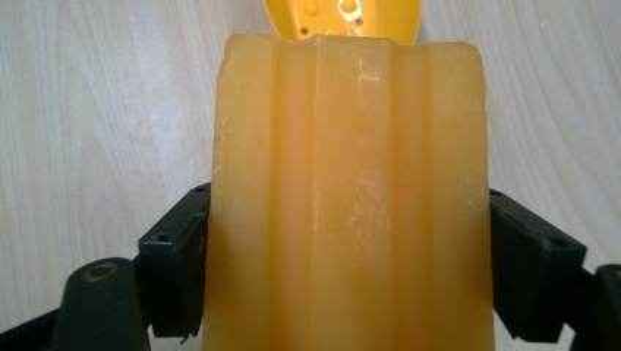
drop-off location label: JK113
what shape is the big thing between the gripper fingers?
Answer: It's roughly rectangular, with grooves running along its length.
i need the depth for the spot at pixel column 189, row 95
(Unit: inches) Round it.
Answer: 8 inches
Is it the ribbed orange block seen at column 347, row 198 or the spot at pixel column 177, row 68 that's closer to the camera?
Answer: The ribbed orange block seen at column 347, row 198
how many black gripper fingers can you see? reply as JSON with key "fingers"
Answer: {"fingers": 2}
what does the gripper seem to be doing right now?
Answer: gripping or picking up an object
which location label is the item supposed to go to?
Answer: It should go to location JK113.
